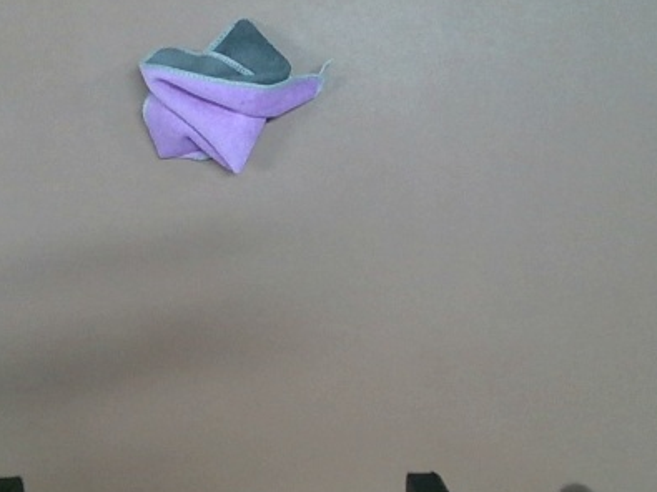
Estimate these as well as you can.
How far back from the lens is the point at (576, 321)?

66.5 centimetres

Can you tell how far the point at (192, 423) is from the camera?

64.1 centimetres

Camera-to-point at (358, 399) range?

65.6 centimetres

